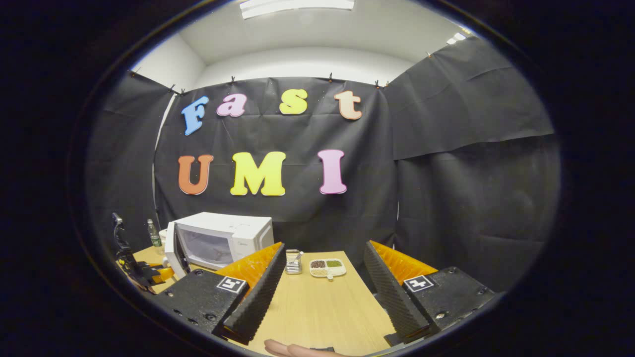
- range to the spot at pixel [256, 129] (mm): 934
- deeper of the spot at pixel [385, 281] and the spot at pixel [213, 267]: spot at pixel [213, 267]
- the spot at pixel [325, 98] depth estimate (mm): 999
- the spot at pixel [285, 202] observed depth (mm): 927
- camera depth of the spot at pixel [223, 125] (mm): 897
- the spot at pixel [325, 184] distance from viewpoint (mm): 948
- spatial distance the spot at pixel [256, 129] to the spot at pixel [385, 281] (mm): 1073
